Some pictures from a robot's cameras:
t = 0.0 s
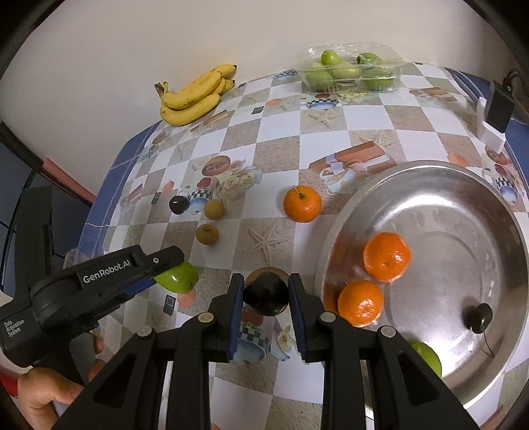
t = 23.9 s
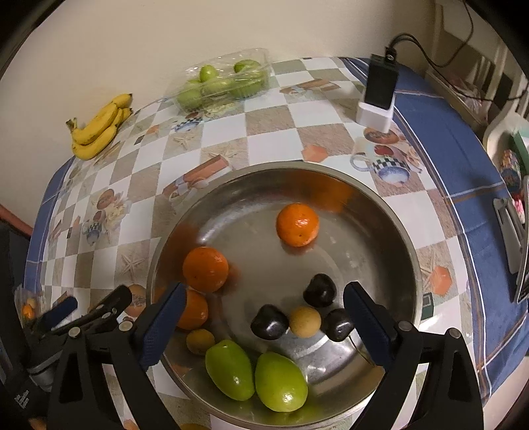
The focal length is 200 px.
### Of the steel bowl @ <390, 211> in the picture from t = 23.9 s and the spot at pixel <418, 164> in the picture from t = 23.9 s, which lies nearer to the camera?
the steel bowl @ <390, 211> in the picture from t = 23.9 s

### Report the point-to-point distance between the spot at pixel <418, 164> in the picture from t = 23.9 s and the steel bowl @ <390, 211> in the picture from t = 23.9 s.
11.7 cm

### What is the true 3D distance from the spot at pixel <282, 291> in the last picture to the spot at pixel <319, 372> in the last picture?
8.2 cm

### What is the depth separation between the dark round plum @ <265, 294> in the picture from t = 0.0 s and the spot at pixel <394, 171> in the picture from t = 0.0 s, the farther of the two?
4.1 cm

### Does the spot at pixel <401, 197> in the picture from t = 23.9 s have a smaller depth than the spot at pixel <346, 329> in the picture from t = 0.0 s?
no

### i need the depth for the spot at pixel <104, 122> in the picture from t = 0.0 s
53.3 cm

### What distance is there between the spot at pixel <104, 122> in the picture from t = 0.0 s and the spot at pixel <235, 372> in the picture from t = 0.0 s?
89.3 cm

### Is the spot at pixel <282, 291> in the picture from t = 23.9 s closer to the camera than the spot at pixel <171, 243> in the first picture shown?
yes

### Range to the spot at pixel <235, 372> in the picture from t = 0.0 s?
16.4 cm

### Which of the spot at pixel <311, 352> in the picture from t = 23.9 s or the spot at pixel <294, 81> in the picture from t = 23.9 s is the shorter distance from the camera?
the spot at pixel <311, 352> in the picture from t = 23.9 s

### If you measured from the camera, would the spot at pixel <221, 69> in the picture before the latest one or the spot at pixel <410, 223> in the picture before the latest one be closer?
the spot at pixel <410, 223> in the picture before the latest one

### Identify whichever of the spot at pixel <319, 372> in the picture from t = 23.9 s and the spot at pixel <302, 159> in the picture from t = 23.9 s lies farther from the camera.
the spot at pixel <302, 159> in the picture from t = 23.9 s

